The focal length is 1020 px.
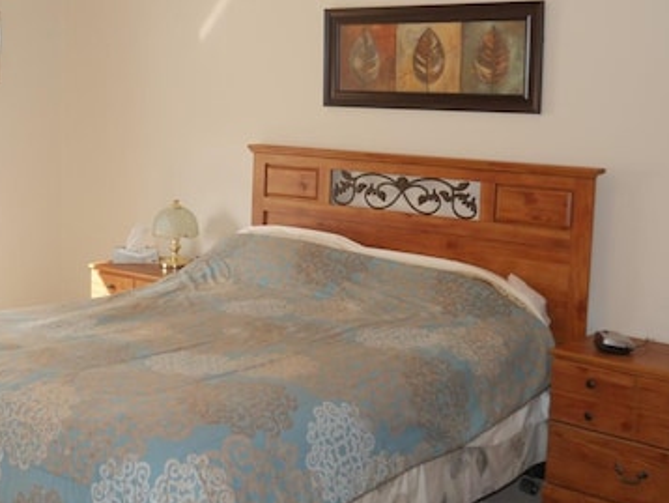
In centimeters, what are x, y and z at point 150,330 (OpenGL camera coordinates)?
(-63, -27, -348)

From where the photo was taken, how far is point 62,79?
5.77m

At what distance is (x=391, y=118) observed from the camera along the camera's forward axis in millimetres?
4432

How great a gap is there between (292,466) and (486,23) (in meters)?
2.16

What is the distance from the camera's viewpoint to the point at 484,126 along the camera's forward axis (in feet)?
13.6

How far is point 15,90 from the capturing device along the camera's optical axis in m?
5.54

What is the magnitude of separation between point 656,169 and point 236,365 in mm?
1727

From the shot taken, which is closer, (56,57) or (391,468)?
(391,468)

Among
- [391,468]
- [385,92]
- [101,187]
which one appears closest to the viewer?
[391,468]

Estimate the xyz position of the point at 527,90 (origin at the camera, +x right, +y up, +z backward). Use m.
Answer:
(0.75, 0.63, -3.99)

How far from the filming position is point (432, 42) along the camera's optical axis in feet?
13.9

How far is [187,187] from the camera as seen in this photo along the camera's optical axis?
5.24 metres

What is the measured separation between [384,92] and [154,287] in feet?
4.25

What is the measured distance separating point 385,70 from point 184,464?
7.97 ft

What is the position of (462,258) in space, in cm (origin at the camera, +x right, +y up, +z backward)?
(52, -3, -418)

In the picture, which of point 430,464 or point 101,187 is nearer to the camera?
point 430,464

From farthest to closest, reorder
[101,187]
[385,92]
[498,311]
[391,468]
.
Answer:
1. [101,187]
2. [385,92]
3. [498,311]
4. [391,468]

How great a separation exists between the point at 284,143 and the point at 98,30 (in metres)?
1.49

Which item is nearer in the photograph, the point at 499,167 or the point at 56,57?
the point at 499,167

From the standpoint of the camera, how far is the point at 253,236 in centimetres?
444

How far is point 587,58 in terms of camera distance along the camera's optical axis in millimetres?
3851

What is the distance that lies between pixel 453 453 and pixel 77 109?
3340mm

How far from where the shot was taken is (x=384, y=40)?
439 centimetres
